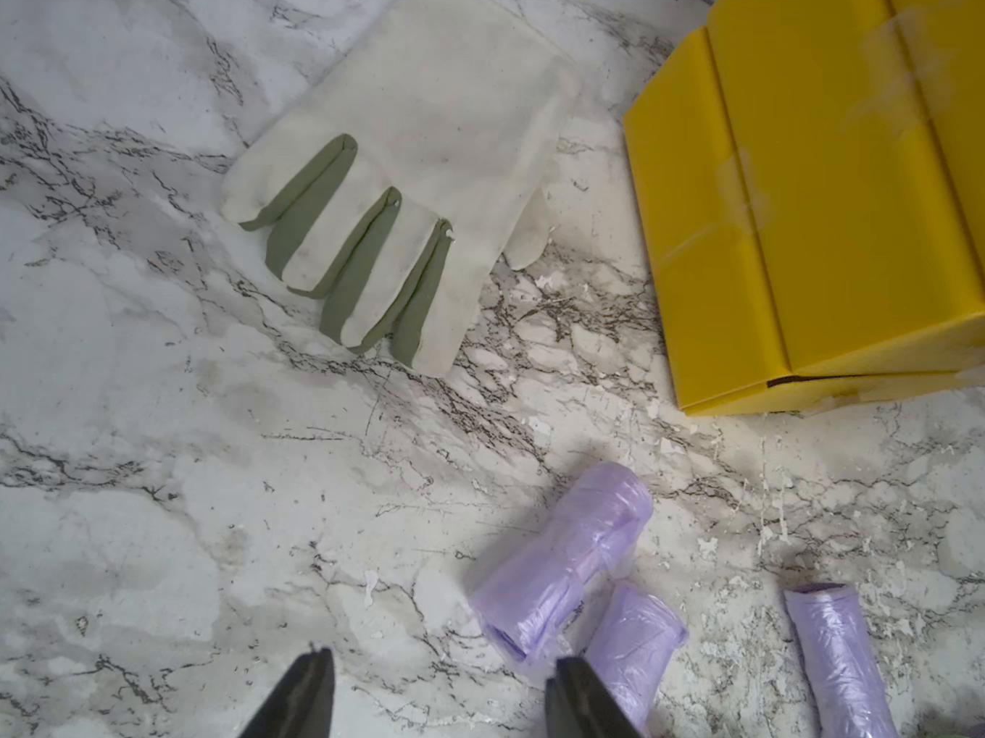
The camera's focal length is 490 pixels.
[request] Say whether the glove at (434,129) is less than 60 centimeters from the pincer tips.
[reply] Yes.
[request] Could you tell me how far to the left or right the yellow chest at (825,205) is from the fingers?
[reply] From here, 17.5 centimeters to the right.
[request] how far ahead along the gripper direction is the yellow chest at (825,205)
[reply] 17.0 centimeters forward.
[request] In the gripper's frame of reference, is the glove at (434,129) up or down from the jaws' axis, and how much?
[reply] Move 9.2 centimeters up.
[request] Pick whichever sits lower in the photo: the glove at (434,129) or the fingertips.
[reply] The fingertips are lower in the photo.
